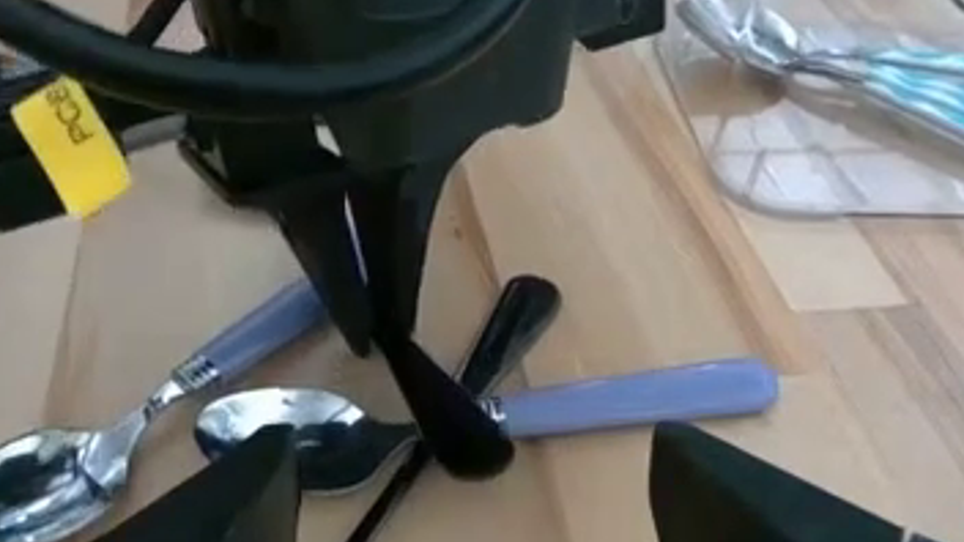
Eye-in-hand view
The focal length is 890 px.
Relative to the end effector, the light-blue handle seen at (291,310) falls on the left.
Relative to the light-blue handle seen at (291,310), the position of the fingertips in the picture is lower.
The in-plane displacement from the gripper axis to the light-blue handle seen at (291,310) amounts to 0.045 m to the left and 0.043 m down.
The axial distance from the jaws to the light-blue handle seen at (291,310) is 0.160 m.
